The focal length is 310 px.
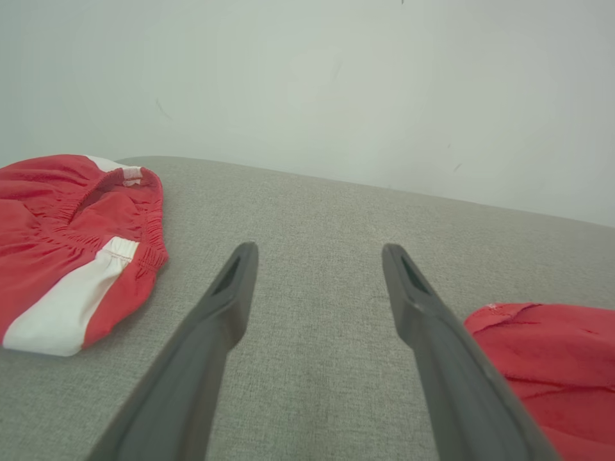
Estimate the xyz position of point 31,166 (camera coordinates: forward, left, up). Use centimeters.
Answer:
(30.1, 27.5, 6.4)

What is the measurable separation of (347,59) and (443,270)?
0.424 metres

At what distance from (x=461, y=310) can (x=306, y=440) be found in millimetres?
153

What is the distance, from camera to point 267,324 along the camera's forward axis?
210 millimetres

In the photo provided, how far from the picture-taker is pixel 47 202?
0.903 feet

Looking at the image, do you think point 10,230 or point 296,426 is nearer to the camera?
point 296,426

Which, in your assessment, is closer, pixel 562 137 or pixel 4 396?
pixel 4 396

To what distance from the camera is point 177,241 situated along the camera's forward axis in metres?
0.276

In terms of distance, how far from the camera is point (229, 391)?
0.568ft

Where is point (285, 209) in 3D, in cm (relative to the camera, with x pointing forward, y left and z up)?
(34.2, 2.4, 2.4)

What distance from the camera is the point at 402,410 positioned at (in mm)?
173

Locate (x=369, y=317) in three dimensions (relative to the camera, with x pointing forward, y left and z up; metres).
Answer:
(0.222, -0.046, -0.064)

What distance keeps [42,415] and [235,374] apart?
103 millimetres

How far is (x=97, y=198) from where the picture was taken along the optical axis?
1.027 ft

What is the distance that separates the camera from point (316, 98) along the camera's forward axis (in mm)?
573

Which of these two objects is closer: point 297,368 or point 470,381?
point 470,381

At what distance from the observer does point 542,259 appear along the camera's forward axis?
12.43 inches

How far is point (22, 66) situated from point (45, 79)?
4.8 cm

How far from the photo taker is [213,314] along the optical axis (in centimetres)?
7.5

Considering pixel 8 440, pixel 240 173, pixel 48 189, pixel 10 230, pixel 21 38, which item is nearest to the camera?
pixel 8 440

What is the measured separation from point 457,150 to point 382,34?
25.1 centimetres

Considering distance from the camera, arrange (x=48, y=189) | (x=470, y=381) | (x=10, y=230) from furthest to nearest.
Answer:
(x=48, y=189) > (x=10, y=230) > (x=470, y=381)

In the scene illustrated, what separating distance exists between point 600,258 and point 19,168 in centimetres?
62.1
